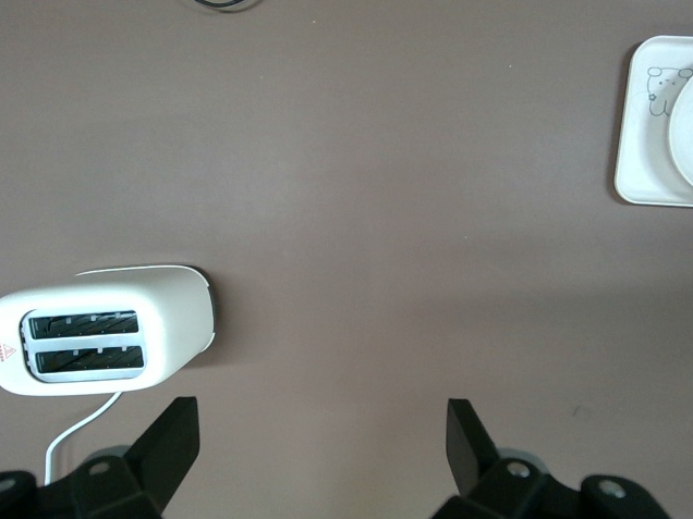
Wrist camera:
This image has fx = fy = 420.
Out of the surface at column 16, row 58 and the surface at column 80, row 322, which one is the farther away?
surface at column 16, row 58
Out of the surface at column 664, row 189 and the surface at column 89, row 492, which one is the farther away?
surface at column 664, row 189
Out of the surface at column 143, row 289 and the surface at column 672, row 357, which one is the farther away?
surface at column 672, row 357
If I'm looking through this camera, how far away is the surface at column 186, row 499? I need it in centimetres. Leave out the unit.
66.5
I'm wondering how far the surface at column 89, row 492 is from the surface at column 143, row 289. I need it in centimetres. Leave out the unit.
42.1
